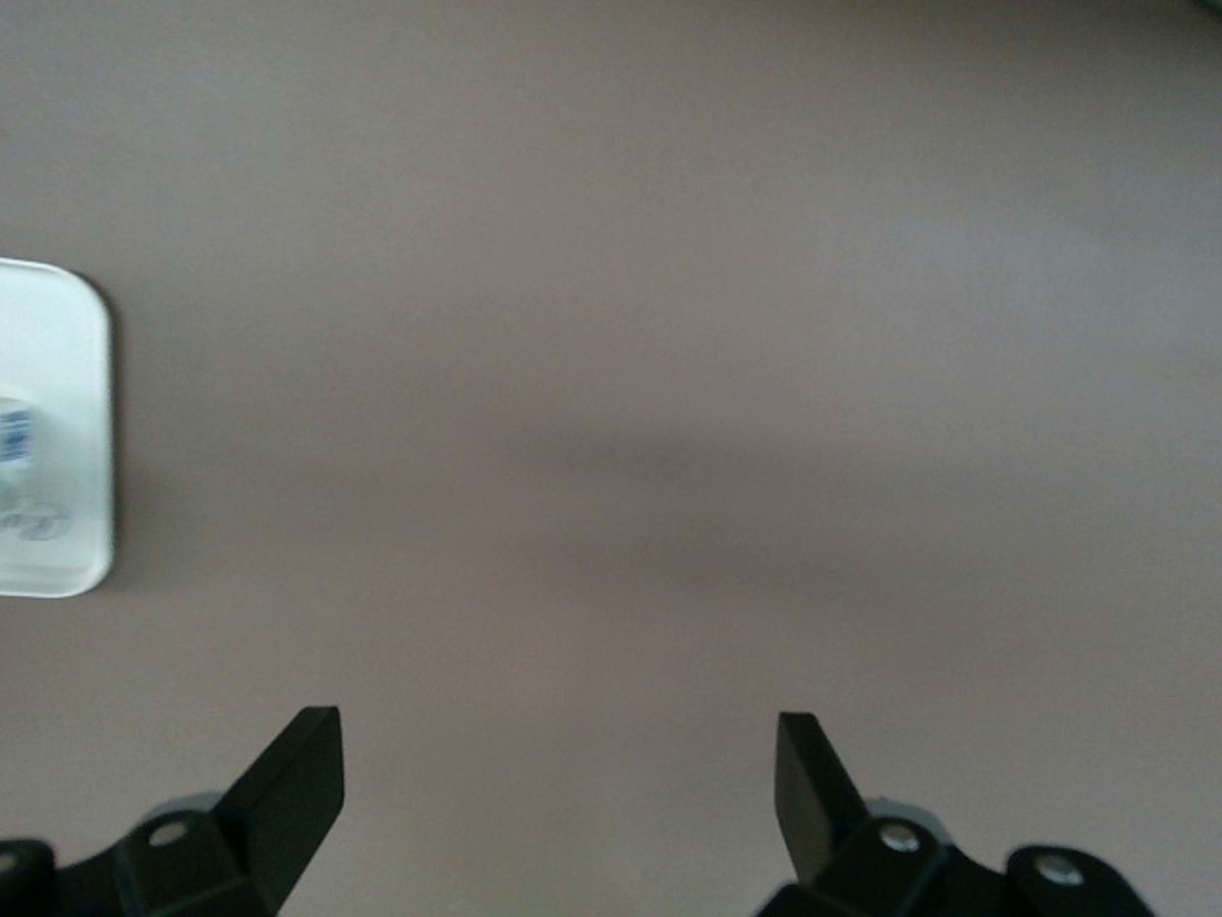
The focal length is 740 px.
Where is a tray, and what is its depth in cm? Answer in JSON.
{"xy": [60, 438], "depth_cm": 48.0}
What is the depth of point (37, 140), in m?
0.440
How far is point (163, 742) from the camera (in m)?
0.544
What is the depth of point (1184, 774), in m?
0.725
